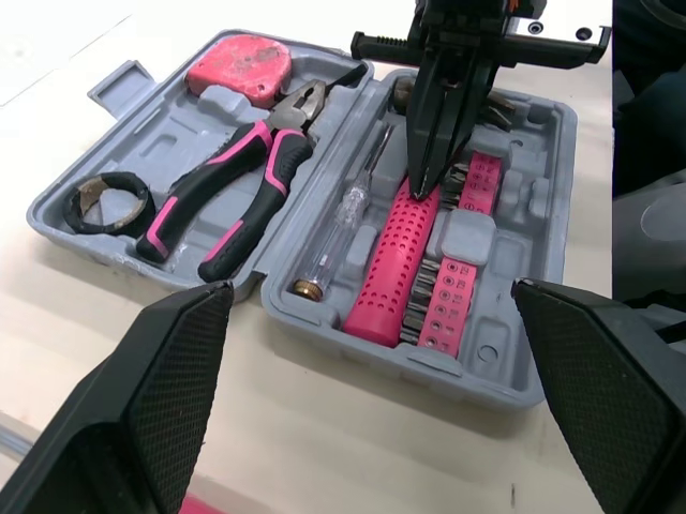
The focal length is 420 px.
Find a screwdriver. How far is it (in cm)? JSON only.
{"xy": [319, 268], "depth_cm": 18.8}
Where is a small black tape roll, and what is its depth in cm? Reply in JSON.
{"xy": [84, 195], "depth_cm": 21.8}
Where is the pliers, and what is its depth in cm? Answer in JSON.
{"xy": [277, 139], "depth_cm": 23.4}
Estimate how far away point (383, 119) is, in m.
0.253
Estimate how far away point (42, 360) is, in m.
0.178
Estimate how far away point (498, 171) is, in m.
0.222
